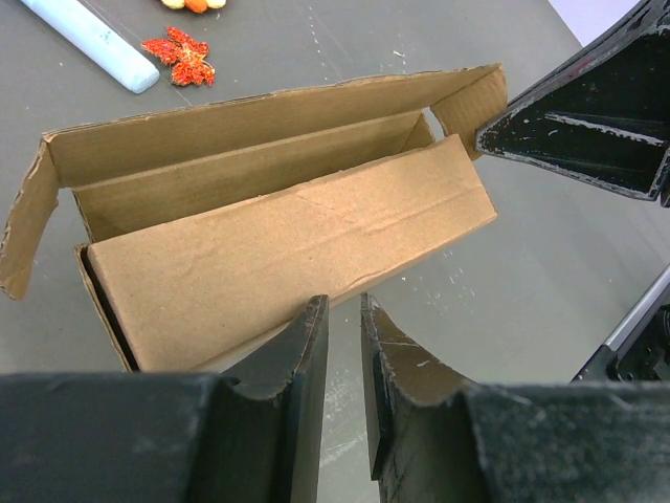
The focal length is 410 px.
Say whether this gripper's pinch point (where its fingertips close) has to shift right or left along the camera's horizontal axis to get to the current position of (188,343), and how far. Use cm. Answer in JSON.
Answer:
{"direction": "left", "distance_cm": 4.8}

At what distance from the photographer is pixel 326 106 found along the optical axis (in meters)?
0.146

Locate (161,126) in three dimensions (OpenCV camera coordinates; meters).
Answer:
(-0.050, -0.035, 0.113)

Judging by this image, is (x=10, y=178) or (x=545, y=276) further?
(x=545, y=276)

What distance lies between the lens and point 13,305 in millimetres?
189

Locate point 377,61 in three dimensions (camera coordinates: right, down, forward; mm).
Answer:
(33, -168, 359)

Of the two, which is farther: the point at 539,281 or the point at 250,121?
the point at 539,281

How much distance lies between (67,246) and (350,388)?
170 millimetres

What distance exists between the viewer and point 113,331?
0.120 metres

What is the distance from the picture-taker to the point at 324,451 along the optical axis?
22.1 cm

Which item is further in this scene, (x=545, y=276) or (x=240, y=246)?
(x=545, y=276)

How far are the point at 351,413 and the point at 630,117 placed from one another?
197mm

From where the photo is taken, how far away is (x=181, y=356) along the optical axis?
126 mm

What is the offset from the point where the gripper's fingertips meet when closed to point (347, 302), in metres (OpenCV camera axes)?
(0.003, 0.013, 0.111)

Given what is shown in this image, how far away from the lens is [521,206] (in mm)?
364

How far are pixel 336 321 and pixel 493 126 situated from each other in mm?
140

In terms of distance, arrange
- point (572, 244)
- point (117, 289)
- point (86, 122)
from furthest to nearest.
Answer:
point (572, 244) > point (86, 122) > point (117, 289)

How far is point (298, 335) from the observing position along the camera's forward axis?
0.103 metres

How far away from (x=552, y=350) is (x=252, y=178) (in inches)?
10.69

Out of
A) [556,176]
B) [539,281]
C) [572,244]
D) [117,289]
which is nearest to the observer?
[117,289]

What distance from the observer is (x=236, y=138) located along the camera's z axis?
0.461 feet

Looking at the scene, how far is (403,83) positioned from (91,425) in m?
0.152

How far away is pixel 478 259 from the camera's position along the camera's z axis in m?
0.319

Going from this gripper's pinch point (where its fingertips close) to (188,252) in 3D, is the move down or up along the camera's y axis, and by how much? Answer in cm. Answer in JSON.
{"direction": "up", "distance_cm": 1.9}

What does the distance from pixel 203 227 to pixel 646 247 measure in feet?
1.521

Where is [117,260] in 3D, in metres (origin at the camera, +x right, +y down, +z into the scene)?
(-0.066, 0.002, 0.120)

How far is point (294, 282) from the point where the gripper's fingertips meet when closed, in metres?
0.019
